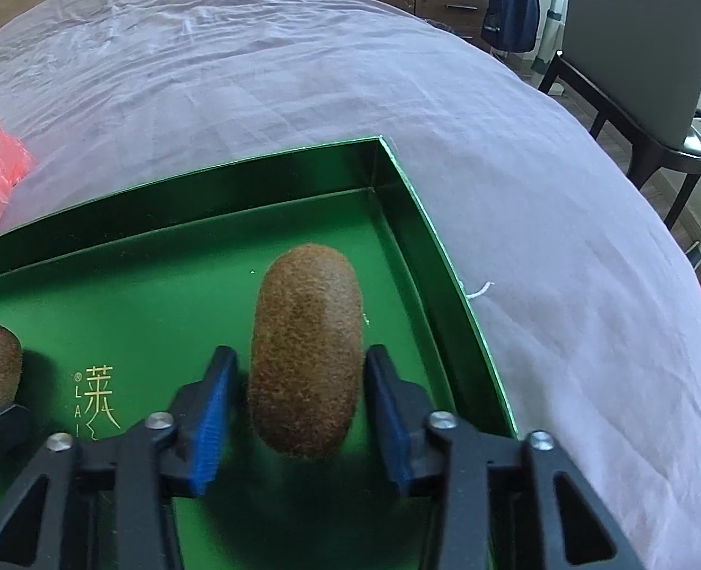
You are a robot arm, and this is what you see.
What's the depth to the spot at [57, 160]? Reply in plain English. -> The scene depth at the spot at [57, 160] is 191mm.
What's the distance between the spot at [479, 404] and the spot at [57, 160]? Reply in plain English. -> The distance of the spot at [479, 404] from the spot at [57, 160] is about 317mm.
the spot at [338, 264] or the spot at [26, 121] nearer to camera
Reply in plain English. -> When the spot at [338, 264] and the spot at [26, 121] are compared by distance to the camera, the closer is the spot at [338, 264].
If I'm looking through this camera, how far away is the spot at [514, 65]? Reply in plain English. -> The depth of the spot at [514, 65] is 1306mm.
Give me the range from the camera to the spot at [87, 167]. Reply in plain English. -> Along the camera's viewing axis, the spot at [87, 167] is 183mm out.
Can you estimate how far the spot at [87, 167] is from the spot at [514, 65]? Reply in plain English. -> A straight line from the spot at [514, 65] to the spot at [87, 167] would be 1786mm long.
